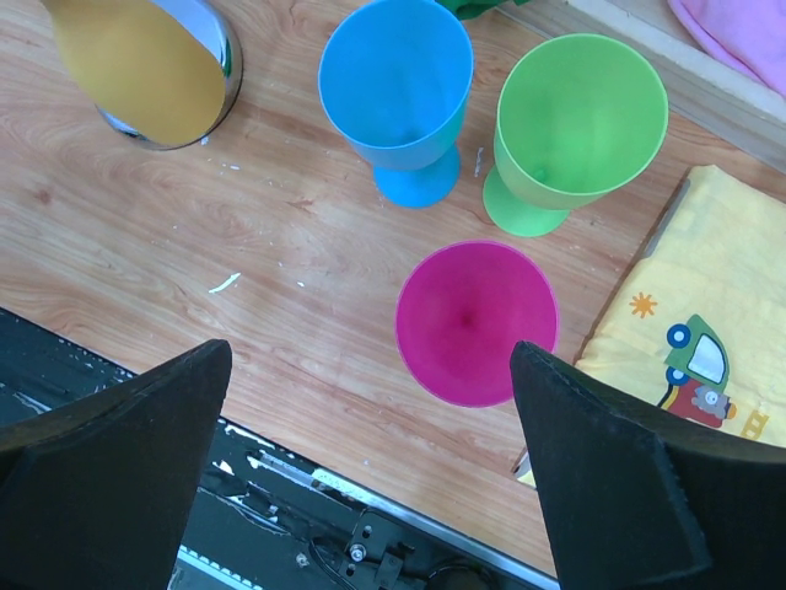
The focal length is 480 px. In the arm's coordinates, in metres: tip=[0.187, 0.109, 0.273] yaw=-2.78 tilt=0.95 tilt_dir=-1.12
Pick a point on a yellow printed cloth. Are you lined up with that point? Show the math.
Yellow printed cloth: pixel (689, 338)
Spot straight below the gripper: (399, 344)
Error right in the image: about 0.209 m
Error up in the image: about -0.001 m
Image right, in the arm's axes = (cos(yaw), sin(yaw)) = (cos(-2.78), sin(-2.78)) = (-0.935, -0.354)
Image up, in the arm's axes = (-sin(yaw), cos(yaw)) = (0.354, -0.935)
Move = error right * image right + error up * image up = 0.209 * (-0.935, -0.354) + (-0.001) * (0.354, -0.935) = (-0.196, -0.073) m
Goal = tip + move = (0.187, 0.109) + (-0.196, -0.073) = (-0.009, 0.036) m
Length of the move = sqrt((-0.196)^2 + (-0.073)^2) = 0.209 m
Lined up (within 0.02 m)? 0.209 >= 0.02, so no
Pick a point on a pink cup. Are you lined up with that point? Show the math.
Pink cup: pixel (475, 298)
Spot straight below the gripper: (399, 344)
Error right in the image: about 0.043 m
Error up in the image: about 0.028 m
Image right, in the arm's axes = (cos(yaw), sin(yaw)) = (cos(-2.78), sin(-2.78)) = (-0.935, -0.354)
Image up, in the arm's axes = (-sin(yaw), cos(yaw)) = (0.354, -0.935)
Move = error right * image right + error up * image up = 0.043 * (-0.935, -0.354) + 0.028 * (0.354, -0.935) = (-0.030, -0.041) m
Goal = tip + move = (0.187, 0.109) + (-0.030, -0.041) = (0.157, 0.068) m
Length of the move = sqrt((-0.030)^2 + (-0.041)^2) = 0.051 m
Lined up (within 0.02 m)? 0.051 >= 0.02, so no
